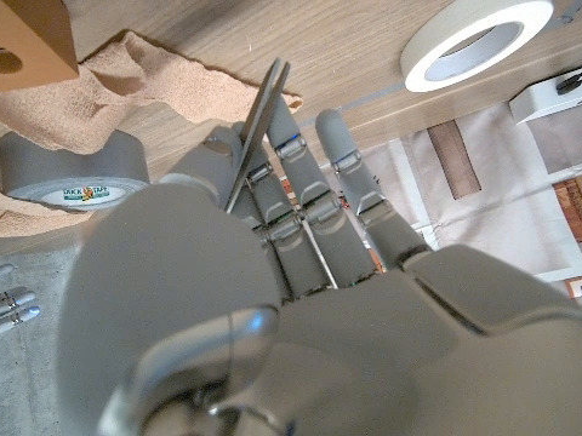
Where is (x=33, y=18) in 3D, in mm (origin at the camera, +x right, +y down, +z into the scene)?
(-112, -80, 114)

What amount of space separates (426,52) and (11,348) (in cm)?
115.8

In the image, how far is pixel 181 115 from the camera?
28.6cm

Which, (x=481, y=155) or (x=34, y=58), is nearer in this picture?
(x=34, y=58)

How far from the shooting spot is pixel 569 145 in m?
0.510

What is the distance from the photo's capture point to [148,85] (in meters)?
0.217

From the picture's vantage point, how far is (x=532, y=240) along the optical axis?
1.713 ft

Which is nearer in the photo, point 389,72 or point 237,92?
point 237,92

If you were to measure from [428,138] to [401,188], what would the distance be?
0.106m

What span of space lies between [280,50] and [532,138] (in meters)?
0.545

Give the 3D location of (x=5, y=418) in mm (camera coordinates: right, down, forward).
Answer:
(-786, 507, 693)

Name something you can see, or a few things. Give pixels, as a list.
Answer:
- grey blade [258, 115]

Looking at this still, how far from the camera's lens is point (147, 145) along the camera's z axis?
0.329 m

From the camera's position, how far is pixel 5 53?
0.128m

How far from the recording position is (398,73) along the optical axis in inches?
12.71

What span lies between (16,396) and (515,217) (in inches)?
51.54

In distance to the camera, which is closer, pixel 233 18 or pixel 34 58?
pixel 34 58

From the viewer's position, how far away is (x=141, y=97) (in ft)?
0.755
